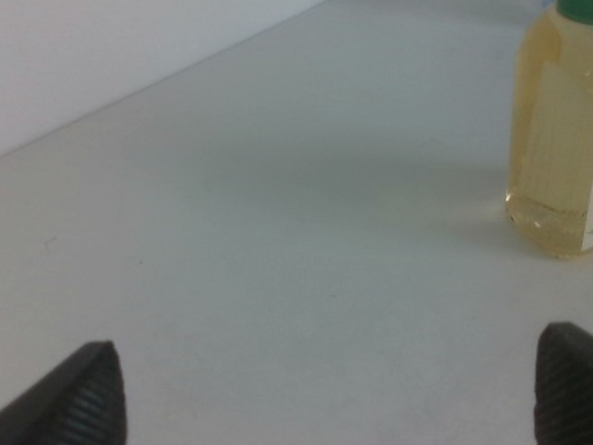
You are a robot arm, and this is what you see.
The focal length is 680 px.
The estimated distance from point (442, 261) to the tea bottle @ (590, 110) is 135 millimetres.
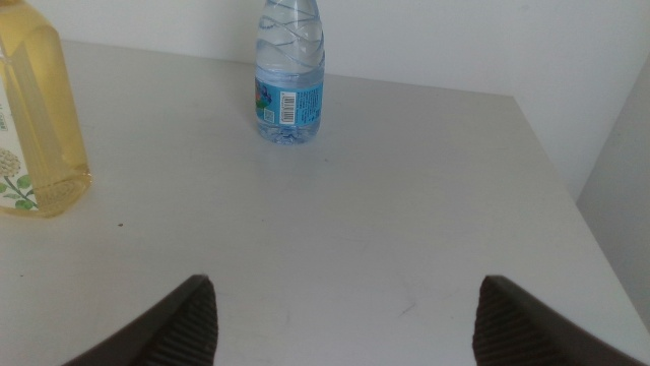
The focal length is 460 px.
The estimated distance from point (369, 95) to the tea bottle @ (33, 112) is 379 millimetres.
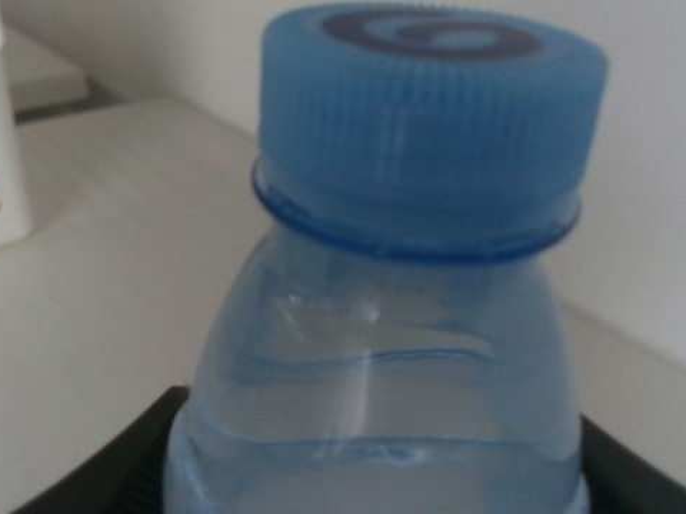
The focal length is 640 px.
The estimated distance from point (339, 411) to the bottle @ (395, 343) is 61 millimetres.
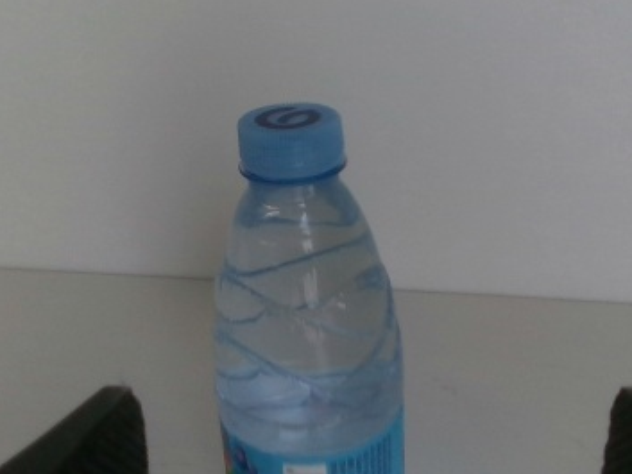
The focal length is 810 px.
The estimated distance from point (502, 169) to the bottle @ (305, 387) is 213 millimetres.
